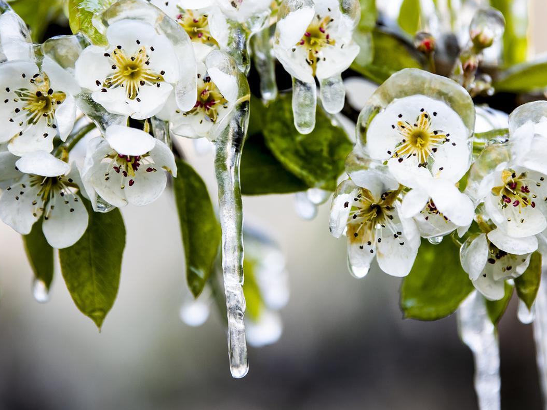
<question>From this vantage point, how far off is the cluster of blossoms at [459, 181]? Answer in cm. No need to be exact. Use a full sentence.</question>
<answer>The cluster of blossoms at [459, 181] appears at a camera distance of 26 cm.</answer>
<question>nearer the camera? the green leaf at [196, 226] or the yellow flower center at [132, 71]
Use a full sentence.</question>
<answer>Depth-wise, of the green leaf at [196, 226] and the yellow flower center at [132, 71], the nearer is the yellow flower center.</answer>
